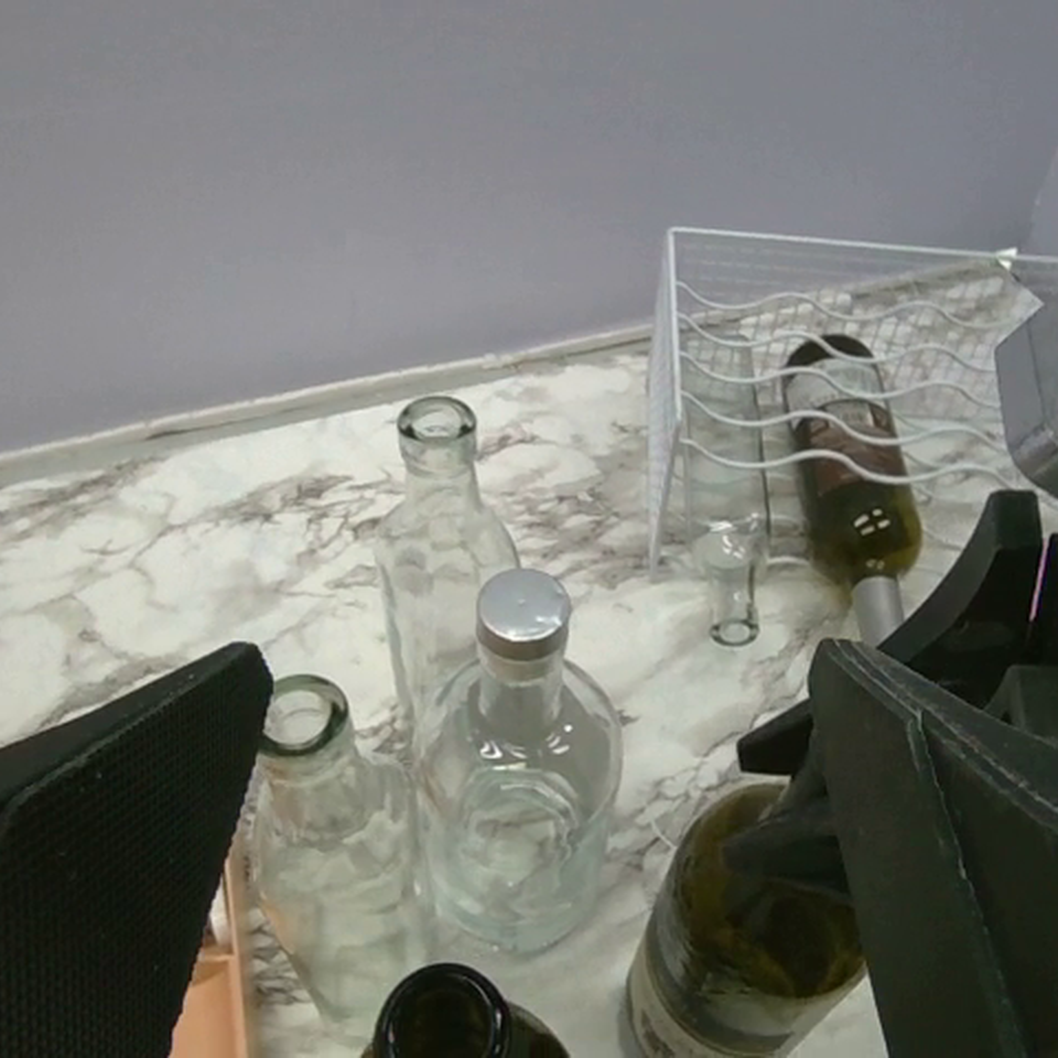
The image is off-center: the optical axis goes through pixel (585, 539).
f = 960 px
I need the 3D location of the dark bottle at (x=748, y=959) in the camera's coordinate frame (x right, y down, z forward). What is it in cm? Answer: [5.1, 13.1, 29.7]
